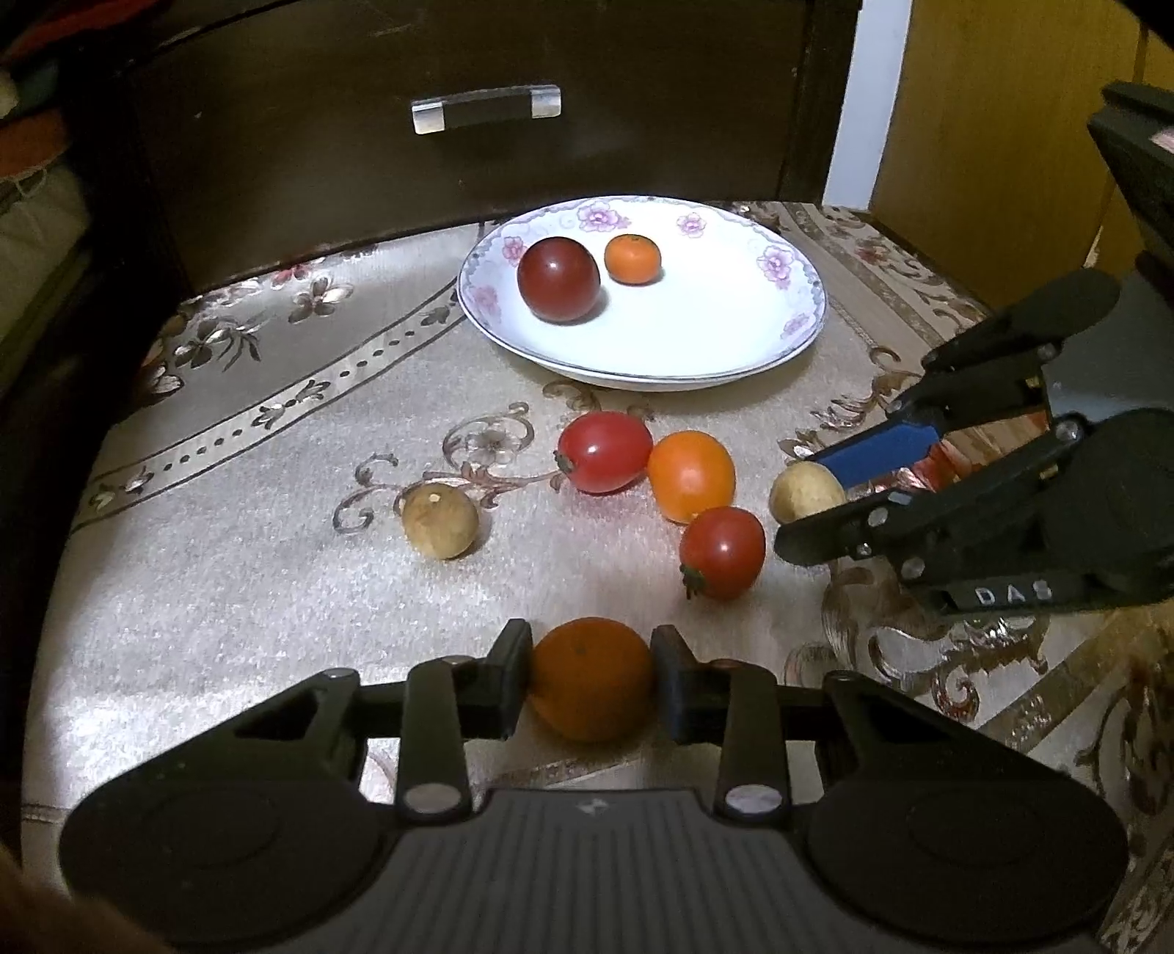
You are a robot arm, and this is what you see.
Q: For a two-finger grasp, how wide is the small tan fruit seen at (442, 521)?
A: approx. 2.6 centimeters
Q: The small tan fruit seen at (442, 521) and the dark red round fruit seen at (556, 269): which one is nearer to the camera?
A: the small tan fruit
